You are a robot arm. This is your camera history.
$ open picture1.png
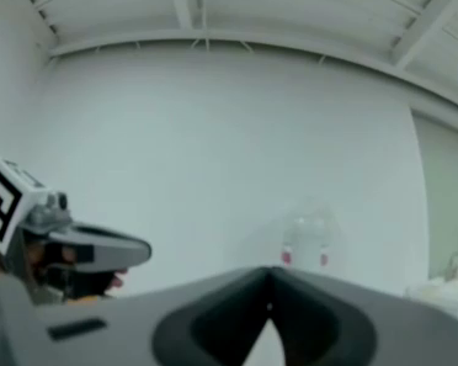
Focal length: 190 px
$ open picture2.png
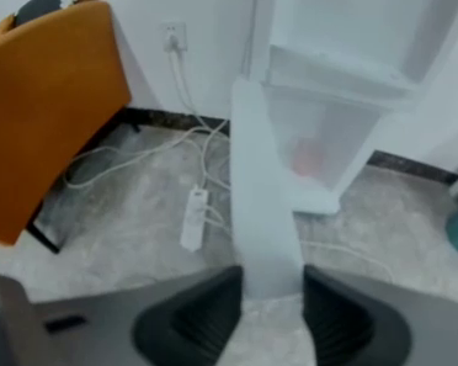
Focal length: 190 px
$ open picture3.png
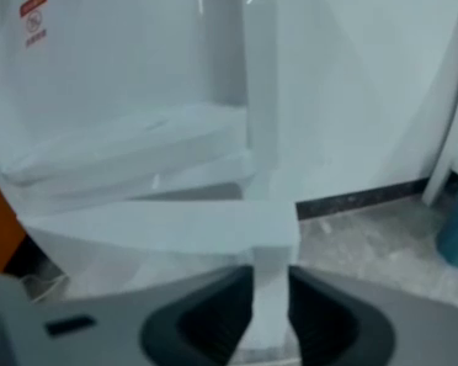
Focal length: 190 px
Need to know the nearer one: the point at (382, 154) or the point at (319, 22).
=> the point at (319, 22)
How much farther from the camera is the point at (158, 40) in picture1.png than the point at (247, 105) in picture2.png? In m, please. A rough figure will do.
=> 1.35 m
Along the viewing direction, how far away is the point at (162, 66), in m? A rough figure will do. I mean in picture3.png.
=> 0.13 m
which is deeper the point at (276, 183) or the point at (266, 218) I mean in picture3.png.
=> the point at (276, 183)
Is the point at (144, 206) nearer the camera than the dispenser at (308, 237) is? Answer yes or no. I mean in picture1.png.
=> no
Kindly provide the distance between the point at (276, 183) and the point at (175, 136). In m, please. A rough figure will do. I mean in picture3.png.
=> 0.43 m
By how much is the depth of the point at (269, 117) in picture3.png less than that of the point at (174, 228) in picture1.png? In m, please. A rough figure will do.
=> 0.99 m
